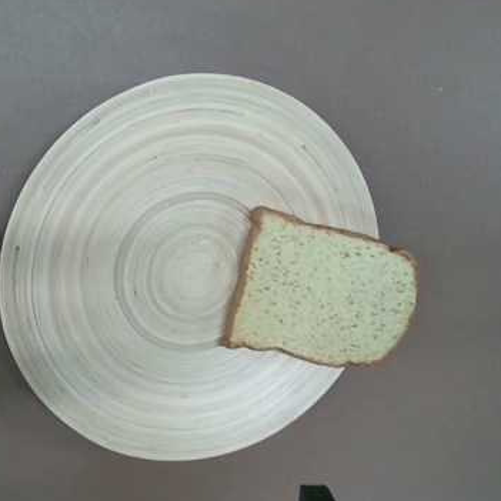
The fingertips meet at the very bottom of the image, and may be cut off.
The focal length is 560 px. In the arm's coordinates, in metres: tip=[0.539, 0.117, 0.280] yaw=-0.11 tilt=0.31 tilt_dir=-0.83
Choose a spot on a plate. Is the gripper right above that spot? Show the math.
Plate: pixel (154, 323)
Spot straight below the gripper: (74, 271)
Offset right in the image ~ 0.062 m
Offset up in the image ~ -0.052 m
Image right, in the arm's axes = (cos(yaw), sin(yaw)) = (cos(-0.11), sin(-0.11)) = (0.994, -0.110)
Image up, in the arm's axes = (-sin(yaw), cos(yaw)) = (0.110, 0.994)
Move = offset right * image right + offset up * image up = 0.062 * (0.994, -0.110) + (-0.052) * (0.110, 0.994) = (0.056, -0.059) m
New position = tip + move = (0.539, 0.117) + (0.056, -0.059) = (0.595, 0.058) m
Distance to move = sqrt(0.056**2 + (-0.059)**2) = 0.081 m
Lined up (within 0.02 m)? 0.081 >= 0.02, so no
